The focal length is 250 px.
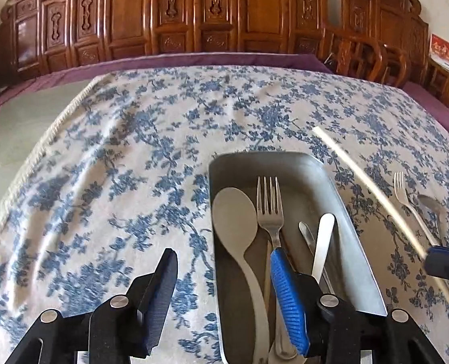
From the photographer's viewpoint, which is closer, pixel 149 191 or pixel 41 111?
pixel 149 191

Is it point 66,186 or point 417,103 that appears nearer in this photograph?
point 66,186

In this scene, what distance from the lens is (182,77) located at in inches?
21.79

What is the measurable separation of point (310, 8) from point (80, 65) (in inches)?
51.43

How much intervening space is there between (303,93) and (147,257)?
47.2 centimetres

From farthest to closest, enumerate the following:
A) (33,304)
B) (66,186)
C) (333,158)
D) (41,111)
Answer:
(41,111) → (333,158) → (66,186) → (33,304)

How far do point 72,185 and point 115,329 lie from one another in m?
0.292

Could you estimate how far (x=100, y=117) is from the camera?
0.425 m

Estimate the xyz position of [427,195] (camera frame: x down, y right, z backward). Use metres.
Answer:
(0.017, 0.324, -0.297)

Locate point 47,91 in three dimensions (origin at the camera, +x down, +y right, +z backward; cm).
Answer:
(-28.2, -53.5, -57.0)

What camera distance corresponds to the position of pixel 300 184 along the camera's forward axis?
280mm

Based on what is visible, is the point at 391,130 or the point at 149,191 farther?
the point at 391,130

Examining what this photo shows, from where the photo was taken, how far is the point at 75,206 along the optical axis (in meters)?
0.263

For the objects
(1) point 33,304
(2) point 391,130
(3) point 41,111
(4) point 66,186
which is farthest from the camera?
(3) point 41,111

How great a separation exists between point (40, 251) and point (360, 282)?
0.329 metres

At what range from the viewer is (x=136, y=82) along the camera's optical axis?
21.03 inches

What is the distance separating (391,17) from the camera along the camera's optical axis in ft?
3.253

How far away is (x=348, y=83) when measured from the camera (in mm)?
611

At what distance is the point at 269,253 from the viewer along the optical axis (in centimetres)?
22.7

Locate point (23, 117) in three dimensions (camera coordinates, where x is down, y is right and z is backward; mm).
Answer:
(-173, -512, -462)

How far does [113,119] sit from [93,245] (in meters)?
0.259

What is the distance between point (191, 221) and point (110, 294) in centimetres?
11.4

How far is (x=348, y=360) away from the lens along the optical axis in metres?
0.046
